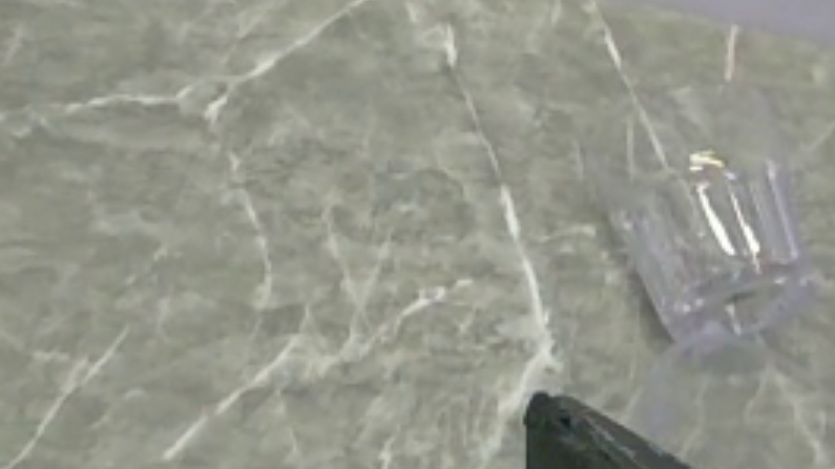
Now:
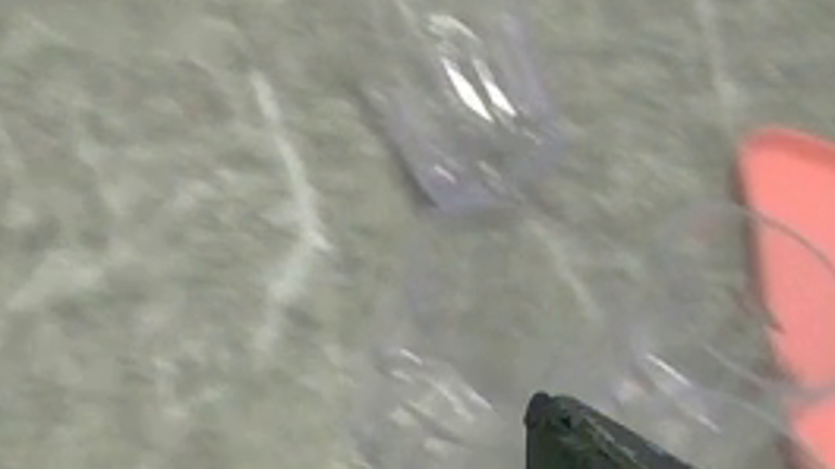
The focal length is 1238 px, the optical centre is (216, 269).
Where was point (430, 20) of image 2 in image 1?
[688, 157]
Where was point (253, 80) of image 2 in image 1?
[501, 195]
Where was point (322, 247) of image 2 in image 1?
[554, 366]
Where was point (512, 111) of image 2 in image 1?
[761, 255]
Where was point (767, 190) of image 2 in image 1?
out of view
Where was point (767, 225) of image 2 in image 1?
out of view
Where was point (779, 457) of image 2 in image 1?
out of view
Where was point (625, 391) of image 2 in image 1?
out of view
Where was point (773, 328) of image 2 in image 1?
out of view
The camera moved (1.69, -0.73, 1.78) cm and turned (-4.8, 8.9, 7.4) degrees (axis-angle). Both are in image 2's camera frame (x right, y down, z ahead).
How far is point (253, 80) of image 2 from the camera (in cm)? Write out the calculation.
Same point in image 1: (501, 195)
Lens distortion: small
Without the rotation = (501, 195) rotated by (4.8, -8.9, -7.4) degrees = (288, 70)
Parallax in x = 288 - 253 = 35 px
Pixels from centre = 288 - 216 = 72 px
Depth = (focal length * move right - pixels from centre * move ahead) / parallax = (1238 * 1.69 - 72 * 1.78) / 35 = (2092.22 - 128.16) / 35 = 1964.06 / 35 = 56.1 cm
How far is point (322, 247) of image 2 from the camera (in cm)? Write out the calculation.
Same point in image 1: (554, 366)
Lens distortion: small
Without the rotation = (554, 366) rotated by (4.8, -8.9, -7.4) degrees = (357, 230)
Parallax in x = 357 - 322 = 35 px
Pixels from centre = 357 - 216 = 141 px
Depth = (focal length * move right - pixels from centre * move ahead) / parallax = (1238 * 1.69 - 141 * 1.78) / 35 = (2092.22 - 250.98) / 35 = 1841.24 / 35 = 52.6 cm
